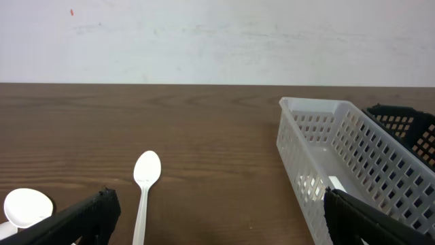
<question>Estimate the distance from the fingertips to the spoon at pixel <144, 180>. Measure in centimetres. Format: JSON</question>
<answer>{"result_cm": 24}</answer>
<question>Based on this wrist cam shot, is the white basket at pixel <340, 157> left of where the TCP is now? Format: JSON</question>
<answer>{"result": false}</answer>
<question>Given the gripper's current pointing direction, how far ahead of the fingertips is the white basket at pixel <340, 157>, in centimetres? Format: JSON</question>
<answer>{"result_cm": 25}</answer>
